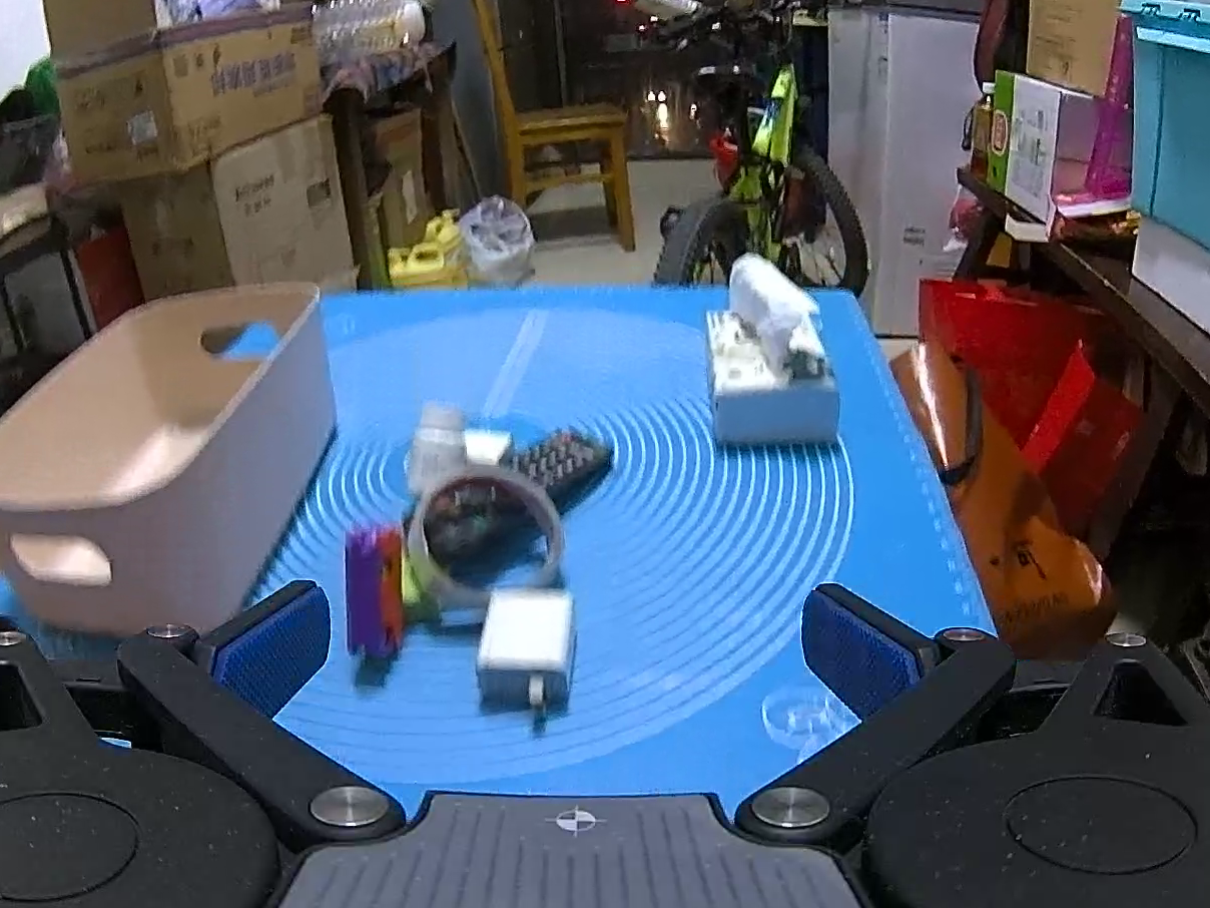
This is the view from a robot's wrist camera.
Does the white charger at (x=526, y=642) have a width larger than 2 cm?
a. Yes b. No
a.
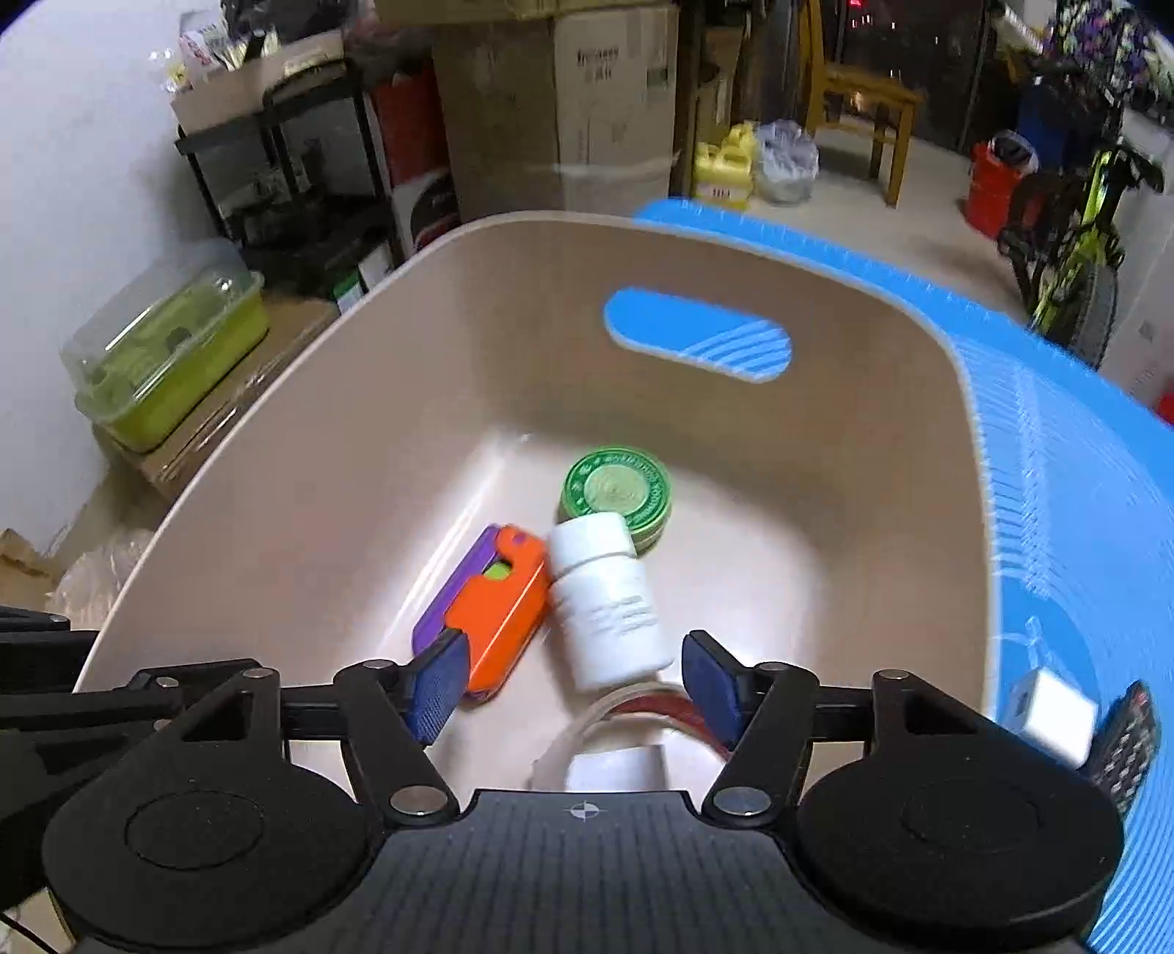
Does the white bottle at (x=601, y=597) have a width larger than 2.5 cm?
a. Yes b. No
a.
